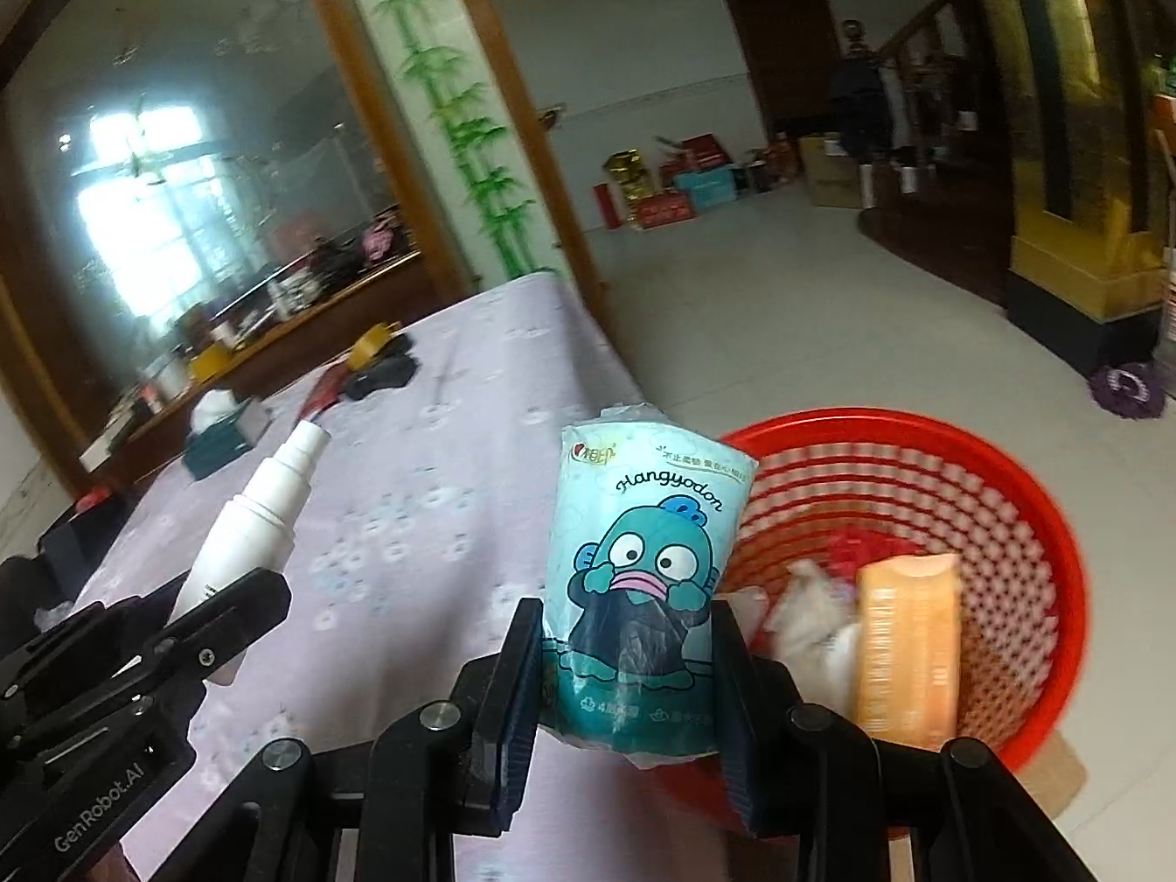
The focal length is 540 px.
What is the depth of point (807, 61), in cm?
329.5
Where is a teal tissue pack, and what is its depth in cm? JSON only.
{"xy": [637, 570], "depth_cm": 10.6}
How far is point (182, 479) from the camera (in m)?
0.703
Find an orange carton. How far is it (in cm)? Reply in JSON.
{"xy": [908, 648], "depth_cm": 20.2}
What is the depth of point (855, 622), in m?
0.224
